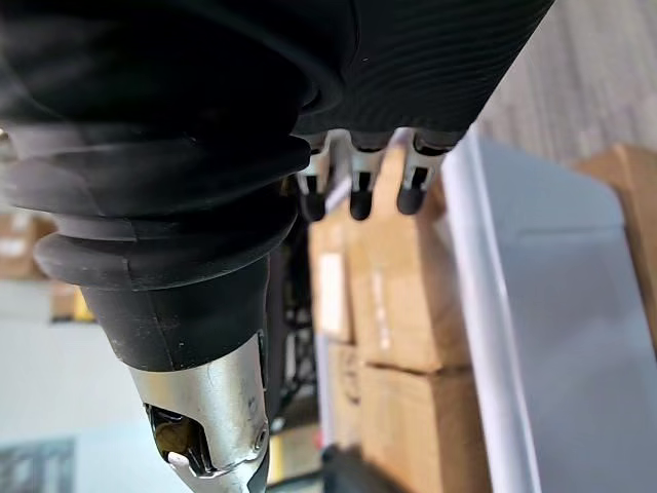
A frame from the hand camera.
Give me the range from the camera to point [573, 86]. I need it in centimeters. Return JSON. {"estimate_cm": 56.3}
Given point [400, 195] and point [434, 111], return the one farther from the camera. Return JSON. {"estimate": "point [400, 195]"}
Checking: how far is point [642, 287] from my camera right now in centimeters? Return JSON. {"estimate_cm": 41.6}
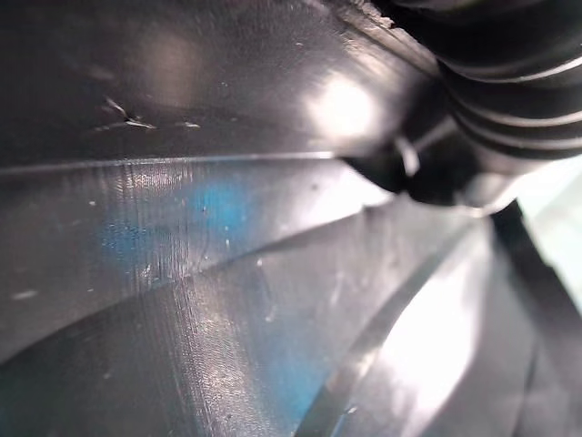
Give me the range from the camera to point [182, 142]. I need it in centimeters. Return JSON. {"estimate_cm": 10.4}
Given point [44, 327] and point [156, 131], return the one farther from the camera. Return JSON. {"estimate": "point [156, 131]"}
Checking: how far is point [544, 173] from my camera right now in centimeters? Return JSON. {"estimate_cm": 7.5}
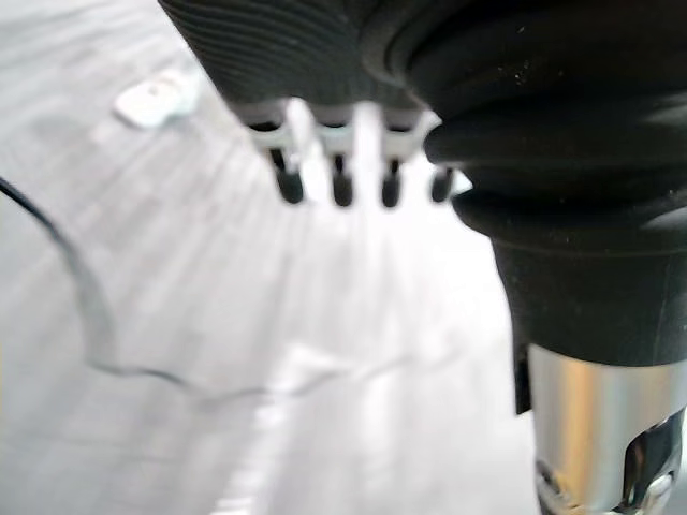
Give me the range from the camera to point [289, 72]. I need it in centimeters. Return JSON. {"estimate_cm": 7.9}
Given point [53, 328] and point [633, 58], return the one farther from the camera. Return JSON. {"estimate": "point [53, 328]"}
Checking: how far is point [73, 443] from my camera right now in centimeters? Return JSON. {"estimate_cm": 43.8}
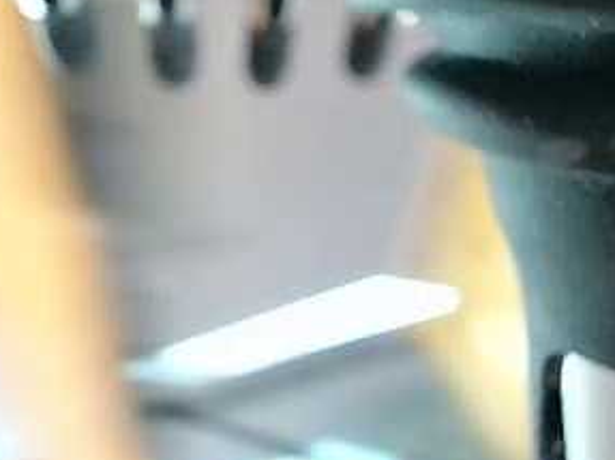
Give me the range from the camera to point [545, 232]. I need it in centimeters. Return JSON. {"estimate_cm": 7.3}
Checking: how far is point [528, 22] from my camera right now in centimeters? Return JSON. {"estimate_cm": 6.1}
